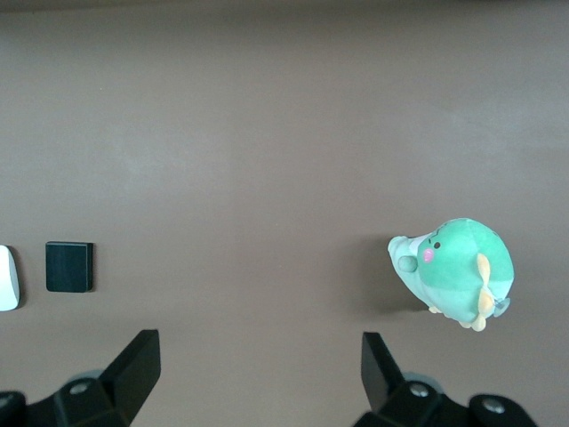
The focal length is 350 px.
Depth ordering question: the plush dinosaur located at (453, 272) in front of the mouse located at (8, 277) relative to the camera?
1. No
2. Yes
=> 2
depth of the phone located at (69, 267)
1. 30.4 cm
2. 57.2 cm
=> 2
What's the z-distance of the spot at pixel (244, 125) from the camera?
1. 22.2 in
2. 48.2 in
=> 1
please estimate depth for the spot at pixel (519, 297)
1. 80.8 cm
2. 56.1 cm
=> 2
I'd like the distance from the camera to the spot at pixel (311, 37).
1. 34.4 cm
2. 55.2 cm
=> 2
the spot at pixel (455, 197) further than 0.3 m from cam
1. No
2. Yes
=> 2
